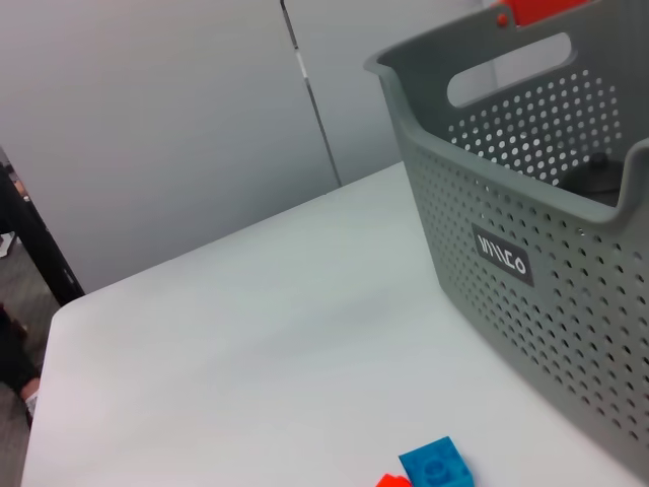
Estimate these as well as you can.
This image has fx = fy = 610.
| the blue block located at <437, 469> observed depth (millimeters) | 333 |
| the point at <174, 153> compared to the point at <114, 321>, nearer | point at <114, 321> |
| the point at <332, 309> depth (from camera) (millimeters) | 515 |
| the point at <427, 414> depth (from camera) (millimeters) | 383 |
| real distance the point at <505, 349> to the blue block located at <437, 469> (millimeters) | 89 |
